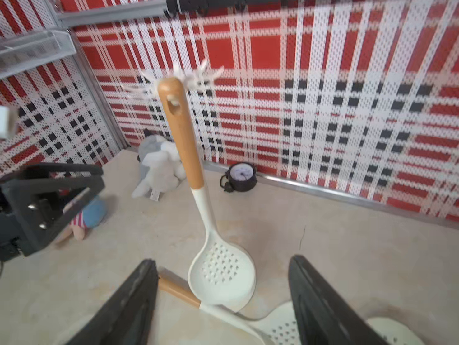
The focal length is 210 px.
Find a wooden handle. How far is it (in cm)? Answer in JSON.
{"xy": [172, 92], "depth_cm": 17.3}
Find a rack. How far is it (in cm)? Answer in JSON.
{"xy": [24, 52], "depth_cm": 55.2}
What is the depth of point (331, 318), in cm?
6.2
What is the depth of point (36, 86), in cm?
63.9
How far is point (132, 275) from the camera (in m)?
0.08
